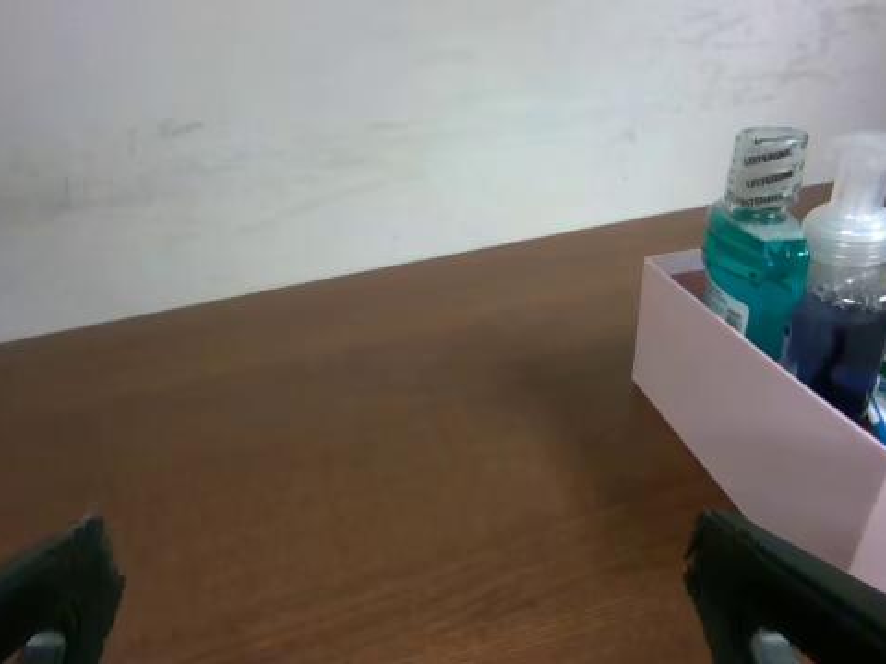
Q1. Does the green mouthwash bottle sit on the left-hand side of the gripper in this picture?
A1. no

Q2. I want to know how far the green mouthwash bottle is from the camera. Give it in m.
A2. 0.291

